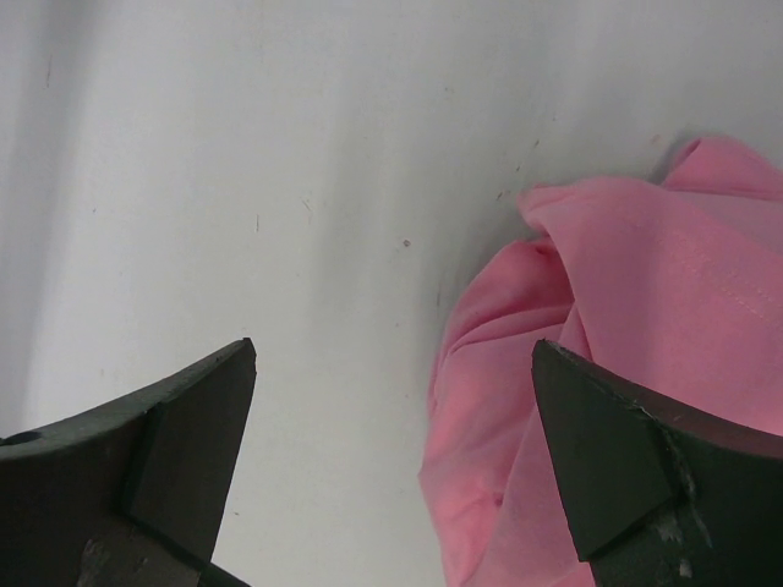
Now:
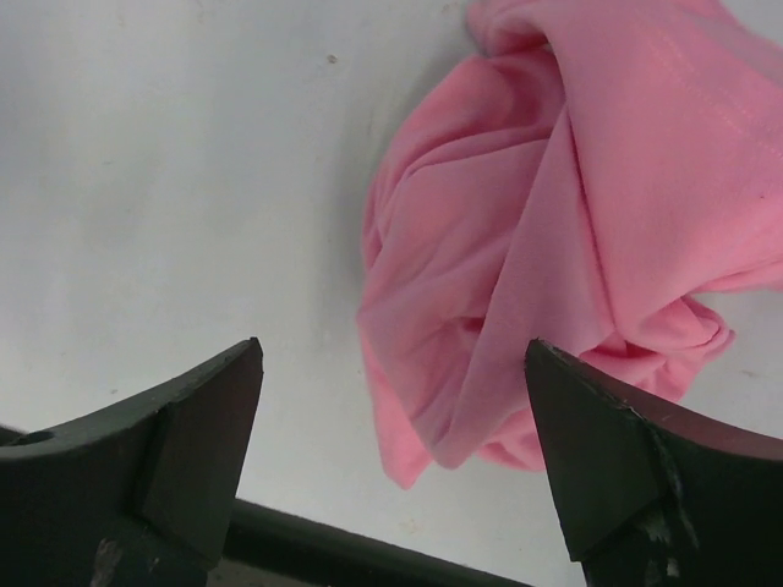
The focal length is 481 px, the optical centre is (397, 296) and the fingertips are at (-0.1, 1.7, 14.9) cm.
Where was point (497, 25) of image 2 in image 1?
[528, 218]
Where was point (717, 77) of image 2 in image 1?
[735, 264]
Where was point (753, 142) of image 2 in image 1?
[780, 330]
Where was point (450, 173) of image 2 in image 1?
[486, 353]
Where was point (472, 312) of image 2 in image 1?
[497, 488]
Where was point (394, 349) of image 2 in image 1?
[444, 512]
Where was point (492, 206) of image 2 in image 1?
[517, 388]
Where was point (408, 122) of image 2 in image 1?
[461, 299]
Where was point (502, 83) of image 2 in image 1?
[542, 264]
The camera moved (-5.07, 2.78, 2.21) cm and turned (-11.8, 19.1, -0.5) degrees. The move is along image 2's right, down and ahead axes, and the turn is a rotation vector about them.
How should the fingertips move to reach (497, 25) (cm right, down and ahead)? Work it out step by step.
Match in image 1: (528, 218)
Lens distortion: small
With the camera's turn undone = (528, 218) rotated by (11.8, -19.1, 0.5) degrees = (368, 116)
Disparity in x = 368 - 497 = -129 px
Pixels from centre = 368 - 397 = -29 px
Depth = (focal length * move right - pixels from centre * move ahead) / disparity = (481 * (-5.07) - (-29) * 2.21) / (-129) = (-2438.67 - (-64.09)) / (-129) = -2374.58 / (-129) = 18.4 cm
Right of the camera ≈ 3.9 cm
Down from the camera ≈ -10.5 cm
From the fingertips = (right, down, depth) - fingertips = (3.9, -10.5, 18.4) - (-0.1, 1.7, 14.9) = (4.0, -12.2, 3.5) cm
Would the fingertips close on that exact spot? no
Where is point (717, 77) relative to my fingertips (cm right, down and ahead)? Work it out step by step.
Match in image 1: (735, 264)
Lens distortion: small
With the camera's turn undone = (735, 264) rotated by (11.8, -19.1, 0.5) degrees = (542, 176)
Disparity in x = 542 - 717 = -175 px
Pixels from centre = 542 - 397 = 145 px
Depth = (focal length * move right - pixels from centre * move ahead) / disparity = (481 * (-5.07) - 145 * 2.21) / (-175) = (-2438.67 - 320.45) / (-175) = -2759.12 / (-175) = 15.8 cm
Right of the camera ≈ 10.7 cm
Down from the camera ≈ -7.3 cm
From the fingertips = (right, down, depth) - fingertips = (10.7, -7.3, 15.8) - (-0.1, 1.7, 14.9) = (10.8, -9.0, 0.9) cm
Would the fingertips close on that exact spot? no
